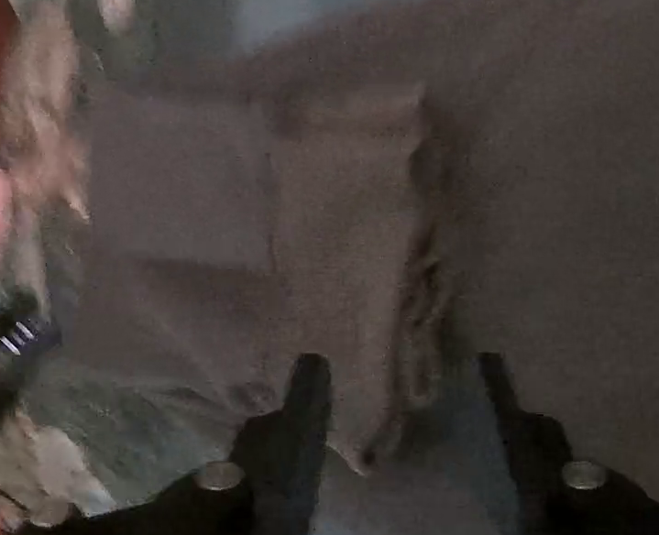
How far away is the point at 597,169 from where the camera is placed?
0.157 metres

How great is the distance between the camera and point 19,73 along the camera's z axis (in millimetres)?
555

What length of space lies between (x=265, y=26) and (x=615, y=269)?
202mm

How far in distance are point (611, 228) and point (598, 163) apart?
2.1 cm

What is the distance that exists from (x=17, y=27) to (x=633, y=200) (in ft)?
2.292

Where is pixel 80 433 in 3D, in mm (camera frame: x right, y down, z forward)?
(-220, 146, 447)

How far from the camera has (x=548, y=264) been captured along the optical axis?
170 mm

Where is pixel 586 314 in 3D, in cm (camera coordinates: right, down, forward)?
(7.8, 1.5, 16.1)

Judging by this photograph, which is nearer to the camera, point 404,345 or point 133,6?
point 404,345

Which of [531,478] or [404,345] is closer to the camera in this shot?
[531,478]

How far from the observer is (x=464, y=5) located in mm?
187

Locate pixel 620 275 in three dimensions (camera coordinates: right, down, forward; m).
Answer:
(0.086, 0.003, 0.153)

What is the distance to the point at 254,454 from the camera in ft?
0.306

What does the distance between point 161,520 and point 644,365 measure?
13.8 centimetres

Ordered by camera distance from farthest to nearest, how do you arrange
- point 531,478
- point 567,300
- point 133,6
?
point 133,6 → point 567,300 → point 531,478

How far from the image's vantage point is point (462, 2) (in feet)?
0.614

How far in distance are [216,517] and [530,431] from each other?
5.4 cm

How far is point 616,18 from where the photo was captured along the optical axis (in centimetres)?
14.8

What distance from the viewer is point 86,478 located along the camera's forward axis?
0.448 m

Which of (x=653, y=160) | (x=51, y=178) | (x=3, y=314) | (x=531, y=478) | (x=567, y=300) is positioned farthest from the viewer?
(x=51, y=178)

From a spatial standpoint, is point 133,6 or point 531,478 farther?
point 133,6

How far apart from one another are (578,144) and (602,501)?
123mm

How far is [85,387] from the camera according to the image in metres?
0.429
